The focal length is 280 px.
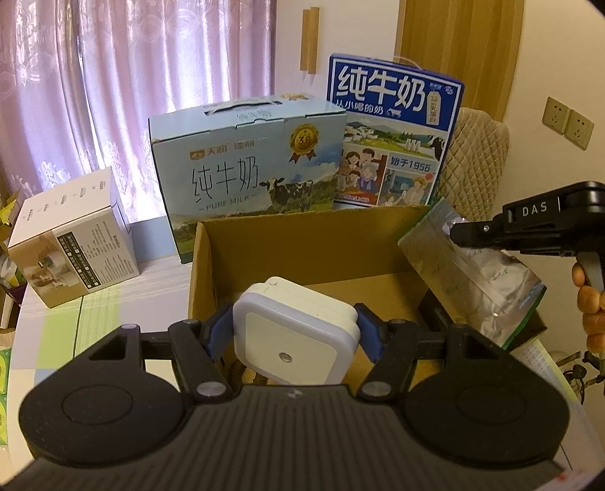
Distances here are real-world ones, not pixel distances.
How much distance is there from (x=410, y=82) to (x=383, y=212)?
0.756ft

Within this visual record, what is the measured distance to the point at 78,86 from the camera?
759 millimetres

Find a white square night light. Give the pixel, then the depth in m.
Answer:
(293, 338), 0.117 m

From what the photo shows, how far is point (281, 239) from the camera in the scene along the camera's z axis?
12.51 inches

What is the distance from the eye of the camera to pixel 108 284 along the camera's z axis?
0.353 meters

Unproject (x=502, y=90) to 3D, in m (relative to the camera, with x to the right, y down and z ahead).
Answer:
(0.607, -0.438, 0.571)

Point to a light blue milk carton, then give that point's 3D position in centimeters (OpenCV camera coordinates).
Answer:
(246, 170), at (-6.4, -9.1, 35.7)

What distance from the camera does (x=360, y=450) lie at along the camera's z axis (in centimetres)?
4.1

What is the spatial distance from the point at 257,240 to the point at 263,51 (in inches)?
41.78

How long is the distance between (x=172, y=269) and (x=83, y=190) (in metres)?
0.184

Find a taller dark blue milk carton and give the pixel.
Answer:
(393,128)

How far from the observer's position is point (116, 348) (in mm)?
75

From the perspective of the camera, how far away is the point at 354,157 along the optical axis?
47.1 centimetres

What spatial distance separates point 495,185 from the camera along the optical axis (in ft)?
2.377

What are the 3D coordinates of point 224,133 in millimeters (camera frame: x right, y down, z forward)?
(-83, -125, 308)

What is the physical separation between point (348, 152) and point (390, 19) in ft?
1.003

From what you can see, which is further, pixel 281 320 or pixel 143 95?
pixel 143 95

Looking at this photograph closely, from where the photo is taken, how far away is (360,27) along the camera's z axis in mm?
493

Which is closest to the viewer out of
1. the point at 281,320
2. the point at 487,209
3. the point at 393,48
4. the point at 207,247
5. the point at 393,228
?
the point at 281,320

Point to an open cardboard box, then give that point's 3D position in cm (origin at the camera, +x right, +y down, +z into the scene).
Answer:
[299, 242], at (0.5, 0.2, 32.6)

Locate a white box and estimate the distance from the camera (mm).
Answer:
[72, 238], 279 mm
